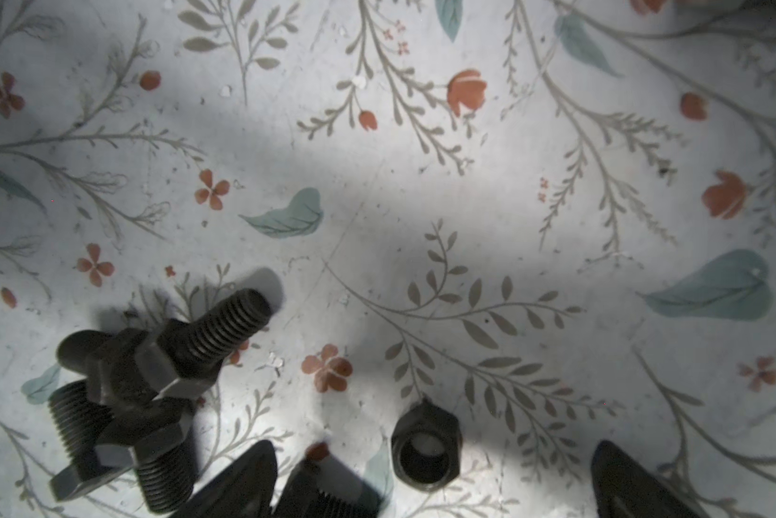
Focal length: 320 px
Prompt: If a robot correctly reported which side of the black nut near (427, 430) the black screw near (166, 477) is on, what did it report, left or right?
Response: left

Prompt: Cutting a strip off one side of this photo to lose the black nut near (427, 430) but keep the black screw near (166, 477), which side should I cut, left or right?
Response: right

